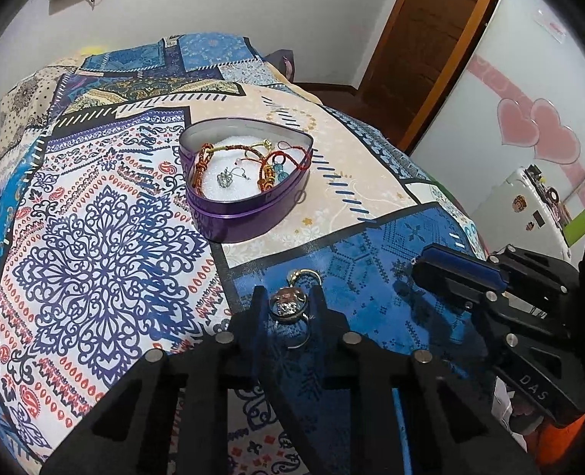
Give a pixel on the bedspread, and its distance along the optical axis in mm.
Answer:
(365, 278), 142 mm

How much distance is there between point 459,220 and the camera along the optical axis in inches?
7.67

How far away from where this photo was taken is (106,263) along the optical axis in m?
0.11

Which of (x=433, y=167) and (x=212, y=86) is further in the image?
(x=433, y=167)

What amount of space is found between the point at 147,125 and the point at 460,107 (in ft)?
3.75

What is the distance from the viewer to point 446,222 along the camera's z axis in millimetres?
183

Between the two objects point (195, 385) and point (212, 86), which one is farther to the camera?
point (212, 86)

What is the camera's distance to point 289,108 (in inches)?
9.67

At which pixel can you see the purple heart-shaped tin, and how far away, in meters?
[247, 179], 0.148 meters

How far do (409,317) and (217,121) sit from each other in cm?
20.2

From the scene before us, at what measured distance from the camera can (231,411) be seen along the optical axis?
87mm

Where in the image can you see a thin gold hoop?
[308, 274]

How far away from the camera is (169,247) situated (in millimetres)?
128

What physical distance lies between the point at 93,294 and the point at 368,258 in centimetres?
17.4

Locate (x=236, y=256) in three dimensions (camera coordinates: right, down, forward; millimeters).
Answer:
(-33, 12, 137)

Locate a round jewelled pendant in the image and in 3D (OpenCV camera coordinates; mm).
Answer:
(287, 304), at (-3, 35, 120)

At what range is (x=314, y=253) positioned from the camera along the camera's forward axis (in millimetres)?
145

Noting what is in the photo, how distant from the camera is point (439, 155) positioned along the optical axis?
0.92 meters

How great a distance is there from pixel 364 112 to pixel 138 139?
194.1cm

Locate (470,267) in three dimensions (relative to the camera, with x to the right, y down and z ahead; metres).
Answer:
(0.097, 0.017, 0.100)

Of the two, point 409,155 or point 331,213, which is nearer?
point 331,213
